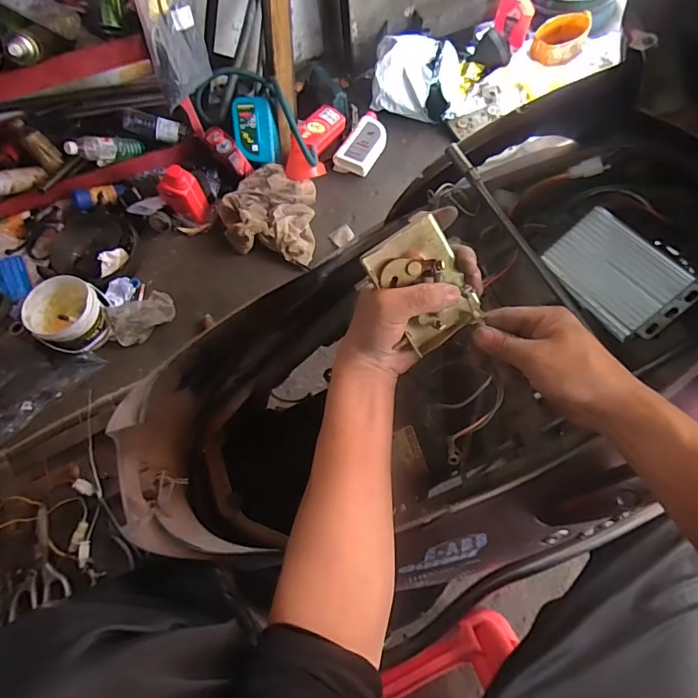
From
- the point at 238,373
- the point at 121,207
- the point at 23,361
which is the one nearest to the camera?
the point at 238,373

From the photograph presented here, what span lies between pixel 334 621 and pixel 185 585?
0.853 ft

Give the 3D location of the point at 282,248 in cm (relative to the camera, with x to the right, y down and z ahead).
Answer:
(-18.8, -28.7, 125.7)

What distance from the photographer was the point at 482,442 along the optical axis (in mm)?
571

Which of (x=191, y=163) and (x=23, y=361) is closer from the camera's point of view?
(x=23, y=361)

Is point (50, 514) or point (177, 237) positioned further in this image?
point (177, 237)

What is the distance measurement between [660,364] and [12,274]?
1441 millimetres

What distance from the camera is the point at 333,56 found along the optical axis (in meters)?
1.505

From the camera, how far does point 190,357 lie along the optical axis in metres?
0.500

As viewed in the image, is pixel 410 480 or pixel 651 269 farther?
pixel 410 480

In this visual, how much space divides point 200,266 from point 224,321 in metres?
0.859

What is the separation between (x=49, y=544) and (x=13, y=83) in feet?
3.297

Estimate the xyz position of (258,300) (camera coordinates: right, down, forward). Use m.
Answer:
(-0.102, -0.057, 0.510)

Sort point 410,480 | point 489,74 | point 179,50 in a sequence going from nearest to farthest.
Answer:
point 410,480 → point 179,50 → point 489,74

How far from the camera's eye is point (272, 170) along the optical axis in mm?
1278

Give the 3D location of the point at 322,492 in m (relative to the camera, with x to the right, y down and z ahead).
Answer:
(-0.020, 0.110, 0.363)

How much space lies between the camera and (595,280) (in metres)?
0.438

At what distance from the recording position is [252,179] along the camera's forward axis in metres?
1.281

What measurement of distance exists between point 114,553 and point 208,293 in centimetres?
72.0

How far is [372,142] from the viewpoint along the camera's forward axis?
1362 millimetres

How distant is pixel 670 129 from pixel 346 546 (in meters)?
0.477

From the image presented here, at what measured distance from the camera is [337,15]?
138.0cm

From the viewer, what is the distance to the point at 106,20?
1007mm
